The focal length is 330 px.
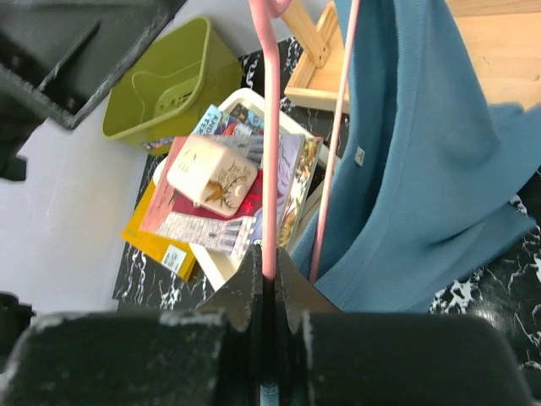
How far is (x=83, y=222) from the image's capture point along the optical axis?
88.6 centimetres

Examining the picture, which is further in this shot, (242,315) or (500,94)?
(500,94)

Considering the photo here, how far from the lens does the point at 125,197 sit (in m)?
0.99

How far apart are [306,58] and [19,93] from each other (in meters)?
0.65

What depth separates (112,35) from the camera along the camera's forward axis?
175 mm

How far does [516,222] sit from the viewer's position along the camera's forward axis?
45.4cm

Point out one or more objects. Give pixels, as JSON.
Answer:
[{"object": "pink hanger", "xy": [271, 127]}]

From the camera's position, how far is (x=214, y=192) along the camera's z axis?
0.985 ft

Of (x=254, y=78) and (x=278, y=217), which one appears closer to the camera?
(x=278, y=217)

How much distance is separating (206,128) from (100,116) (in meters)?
0.65

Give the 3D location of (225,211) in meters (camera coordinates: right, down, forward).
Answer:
(-0.047, 0.005, 0.322)

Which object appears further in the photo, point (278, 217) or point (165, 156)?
point (165, 156)

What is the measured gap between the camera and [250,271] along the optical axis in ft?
0.35

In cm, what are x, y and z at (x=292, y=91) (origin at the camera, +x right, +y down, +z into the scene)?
(4.0, -25.0, 71.9)

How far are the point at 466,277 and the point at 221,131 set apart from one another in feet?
1.35

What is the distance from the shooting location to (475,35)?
0.58 metres

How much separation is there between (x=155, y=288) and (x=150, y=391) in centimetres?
88.1

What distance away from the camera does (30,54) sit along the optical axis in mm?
173
